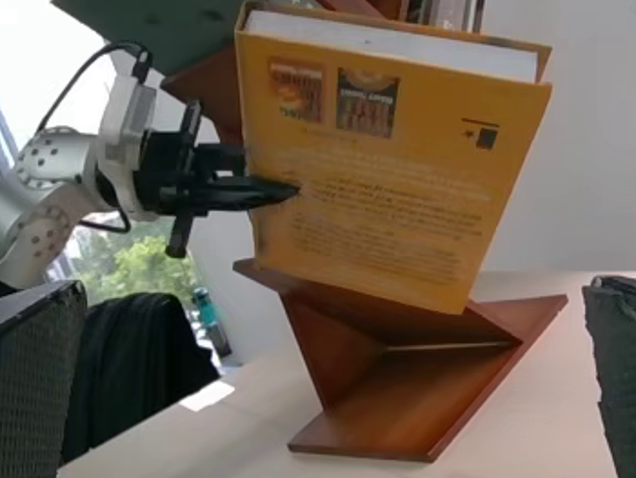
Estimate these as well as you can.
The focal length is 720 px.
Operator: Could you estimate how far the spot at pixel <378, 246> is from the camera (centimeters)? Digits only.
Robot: 48.2
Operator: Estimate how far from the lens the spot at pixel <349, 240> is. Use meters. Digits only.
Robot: 0.487
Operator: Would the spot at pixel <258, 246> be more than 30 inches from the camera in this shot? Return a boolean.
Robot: False
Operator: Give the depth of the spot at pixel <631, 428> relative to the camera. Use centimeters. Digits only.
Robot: 9.2
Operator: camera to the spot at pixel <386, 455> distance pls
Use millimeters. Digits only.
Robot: 559
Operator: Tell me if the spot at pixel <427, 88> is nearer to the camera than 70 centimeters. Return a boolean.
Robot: True
